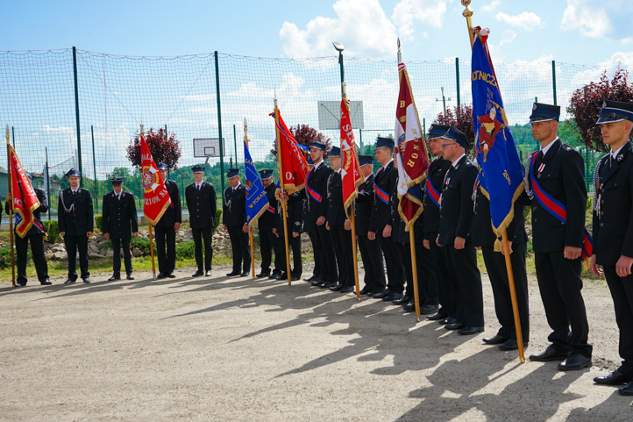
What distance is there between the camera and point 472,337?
18.9 ft

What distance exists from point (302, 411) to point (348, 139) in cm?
484

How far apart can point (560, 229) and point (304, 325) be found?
298 cm

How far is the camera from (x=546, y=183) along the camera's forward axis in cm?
465

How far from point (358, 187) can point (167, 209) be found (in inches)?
178

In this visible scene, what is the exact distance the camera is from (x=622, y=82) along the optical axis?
1605 cm

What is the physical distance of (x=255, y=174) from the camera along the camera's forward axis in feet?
36.2

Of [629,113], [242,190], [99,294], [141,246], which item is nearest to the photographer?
[629,113]

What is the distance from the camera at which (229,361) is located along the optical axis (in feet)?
16.9

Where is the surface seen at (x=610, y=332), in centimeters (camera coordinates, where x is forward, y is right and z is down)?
(565, 269, 112)

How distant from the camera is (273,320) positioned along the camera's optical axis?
6912mm

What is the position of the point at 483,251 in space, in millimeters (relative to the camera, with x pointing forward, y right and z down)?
(5646, 1520, 367)

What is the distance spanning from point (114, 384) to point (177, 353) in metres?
0.94

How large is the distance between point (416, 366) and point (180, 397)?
180cm

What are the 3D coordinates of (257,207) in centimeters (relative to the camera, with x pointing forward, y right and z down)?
(1087, -103, -6)

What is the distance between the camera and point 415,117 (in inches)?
267

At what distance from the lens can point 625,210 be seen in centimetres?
400

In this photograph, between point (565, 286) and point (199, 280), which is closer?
point (565, 286)

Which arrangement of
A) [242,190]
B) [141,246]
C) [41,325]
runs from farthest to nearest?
[141,246], [242,190], [41,325]

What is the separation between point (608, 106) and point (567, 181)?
64 cm

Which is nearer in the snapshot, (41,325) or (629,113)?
(629,113)

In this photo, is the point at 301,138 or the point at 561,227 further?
the point at 301,138

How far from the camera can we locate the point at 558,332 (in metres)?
4.87
